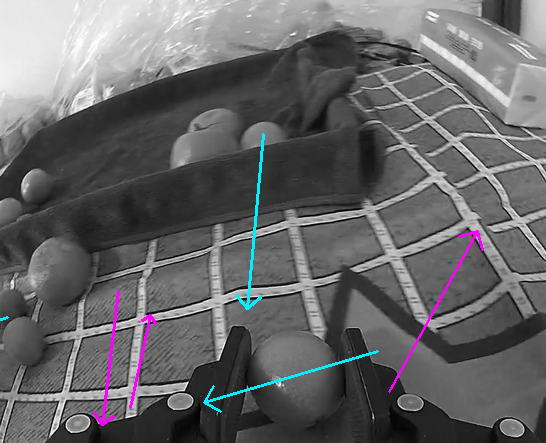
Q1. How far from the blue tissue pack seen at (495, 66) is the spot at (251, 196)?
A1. 8.1 inches

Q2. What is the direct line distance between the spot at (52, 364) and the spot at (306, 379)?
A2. 5.5 inches

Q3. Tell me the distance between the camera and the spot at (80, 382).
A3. 5.1 inches

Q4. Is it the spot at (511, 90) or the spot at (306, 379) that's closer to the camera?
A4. The spot at (306, 379)

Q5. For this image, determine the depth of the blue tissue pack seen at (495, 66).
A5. 7.9 inches

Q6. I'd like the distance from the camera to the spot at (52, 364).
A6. 5.6 inches

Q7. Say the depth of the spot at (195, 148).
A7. 7.5 inches

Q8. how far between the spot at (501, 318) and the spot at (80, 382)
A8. 7.3 inches

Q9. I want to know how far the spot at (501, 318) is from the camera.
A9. 4.3 inches

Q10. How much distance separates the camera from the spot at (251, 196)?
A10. 7.2 inches

